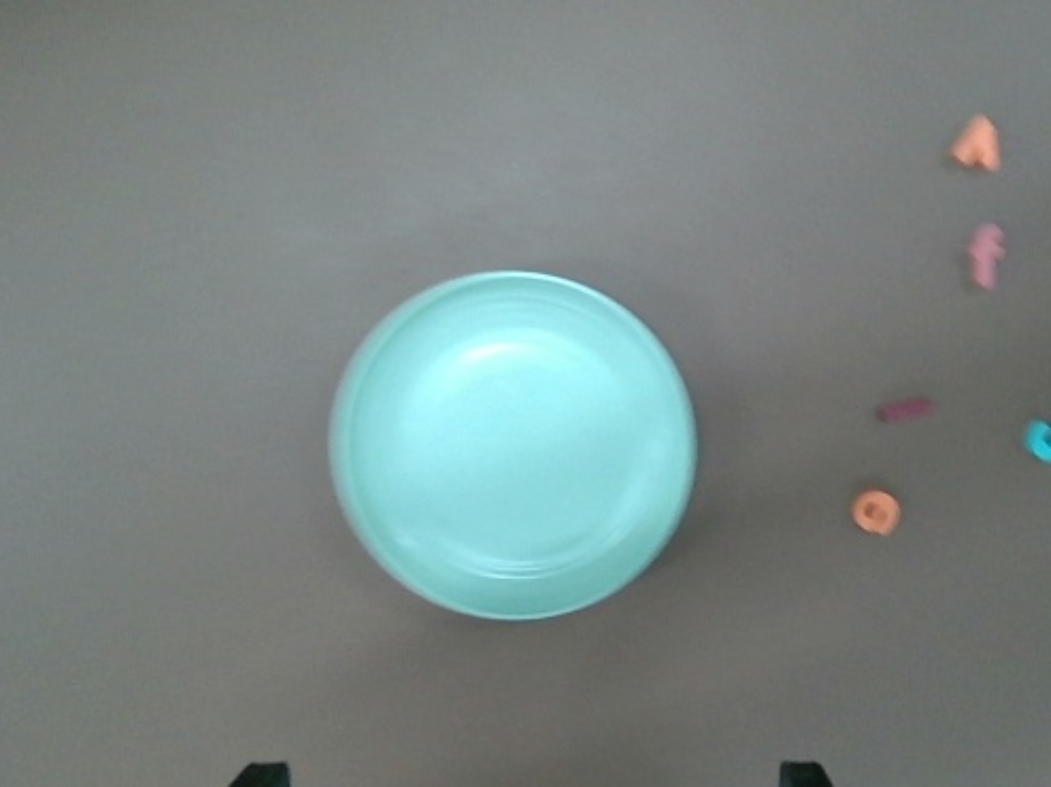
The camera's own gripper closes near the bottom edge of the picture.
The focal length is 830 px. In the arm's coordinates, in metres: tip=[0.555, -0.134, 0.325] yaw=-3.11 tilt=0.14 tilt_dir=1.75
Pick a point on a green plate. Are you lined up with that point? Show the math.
Green plate: at (513, 437)
Where the gripper would land: (559, 450)
Offset right in the image ≈ -0.026 m
Offset up in the image ≈ 0.009 m
Image right, in the arm's axes = (cos(yaw), sin(yaw)) = (cos(-3.11), sin(-3.11)) = (-1.000, -0.032)
Image up, in the arm's axes = (-sin(yaw), cos(yaw)) = (0.032, -1.000)
Move = offset right × image right + offset up × image up = -0.026 × (-1.000, -0.032) + 0.009 × (0.032, -1.000) = (0.026, -0.008) m
Target = tip + move = (0.555, -0.134) + (0.026, -0.008) = (0.581, -0.142) m
Distance to move = √(0.026² + (-0.008)²) = 0.027 m
Lined up (within 0.02 m)? 0.027 ≥ 0.02, so no
